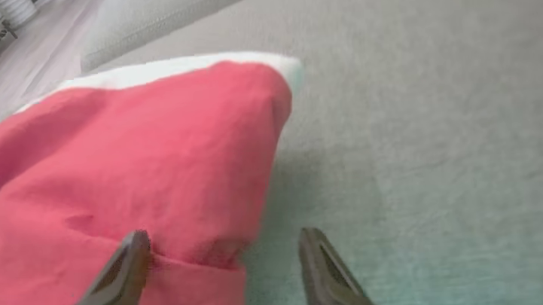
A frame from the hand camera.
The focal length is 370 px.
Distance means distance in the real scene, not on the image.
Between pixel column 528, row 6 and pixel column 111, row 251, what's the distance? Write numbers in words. twenty centimetres
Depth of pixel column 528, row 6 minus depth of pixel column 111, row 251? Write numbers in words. eight centimetres
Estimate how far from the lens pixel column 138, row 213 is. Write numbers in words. eleven centimetres
